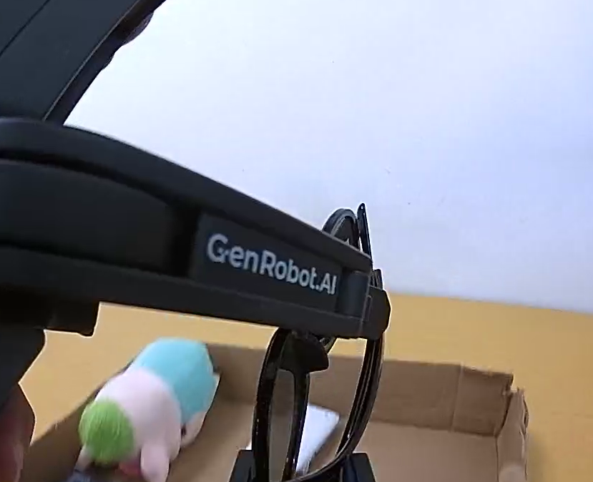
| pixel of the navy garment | not in this picture |
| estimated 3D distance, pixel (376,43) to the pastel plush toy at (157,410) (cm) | 77 |
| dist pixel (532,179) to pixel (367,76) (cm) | 38 |
